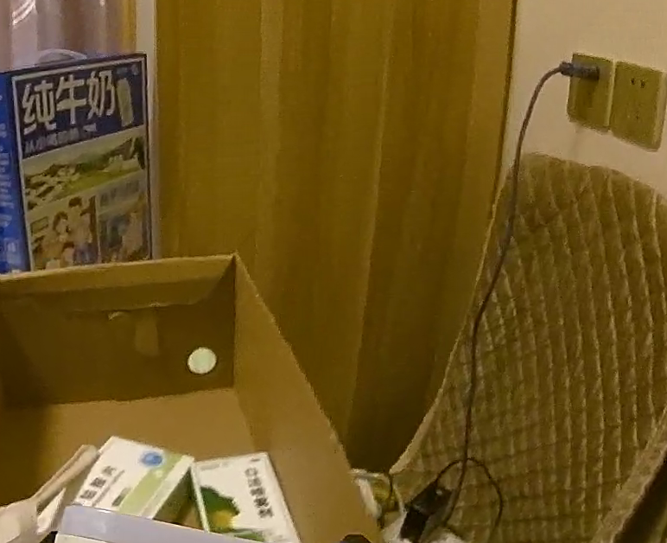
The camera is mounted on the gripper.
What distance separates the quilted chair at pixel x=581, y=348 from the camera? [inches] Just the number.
27.5

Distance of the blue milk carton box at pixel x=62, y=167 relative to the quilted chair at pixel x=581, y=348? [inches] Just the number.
23.8

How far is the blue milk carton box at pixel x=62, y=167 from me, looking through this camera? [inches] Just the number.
25.5

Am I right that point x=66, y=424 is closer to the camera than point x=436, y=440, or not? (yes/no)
Yes

